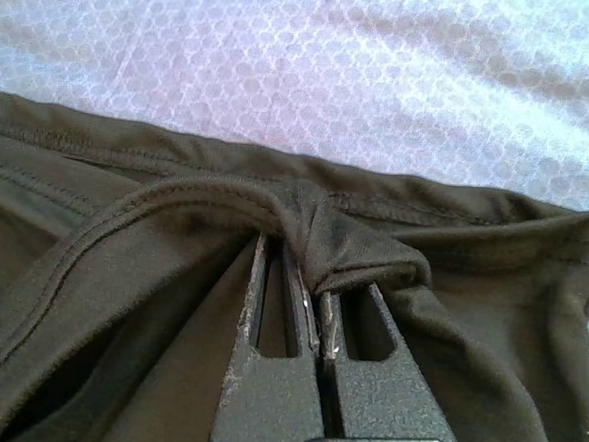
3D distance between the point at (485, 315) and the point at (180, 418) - 9.6 cm.
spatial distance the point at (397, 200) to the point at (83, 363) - 11.2 cm.
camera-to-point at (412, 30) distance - 16.7 cm.
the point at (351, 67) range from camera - 16.6 cm.
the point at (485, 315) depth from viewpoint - 13.2 cm.
